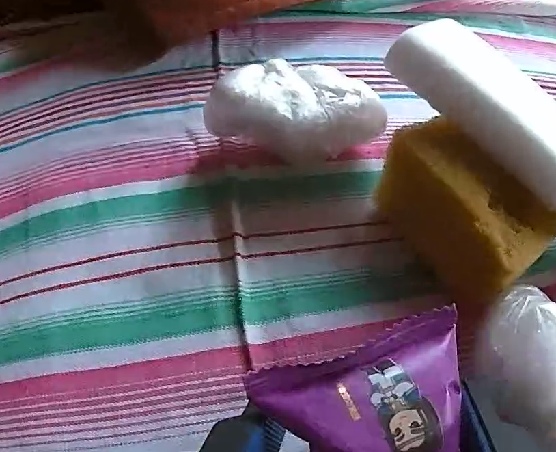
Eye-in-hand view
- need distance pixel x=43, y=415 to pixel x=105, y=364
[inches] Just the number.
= 1.2
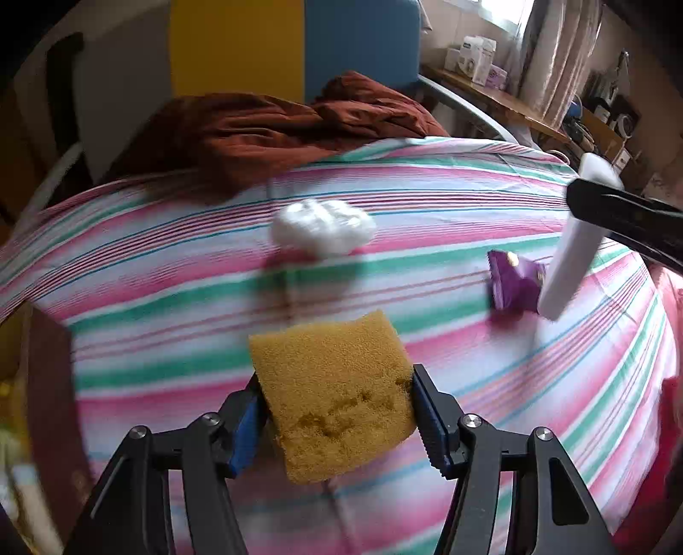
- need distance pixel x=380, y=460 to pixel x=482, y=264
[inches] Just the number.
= 6.7
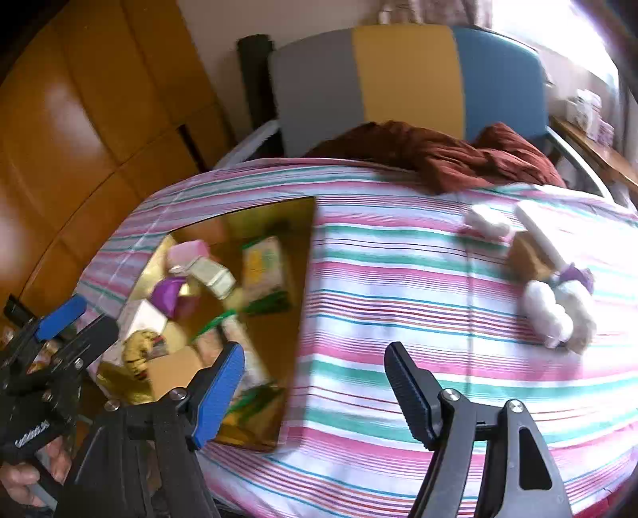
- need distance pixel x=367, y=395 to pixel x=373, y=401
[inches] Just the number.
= 0.3
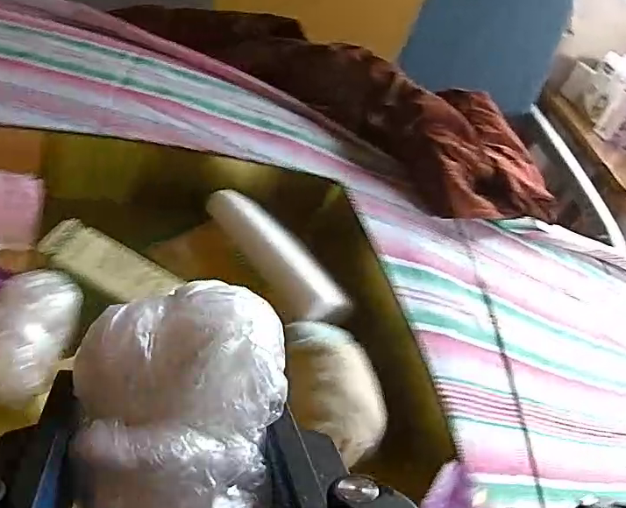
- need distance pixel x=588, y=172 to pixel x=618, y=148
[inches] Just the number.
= 14.6
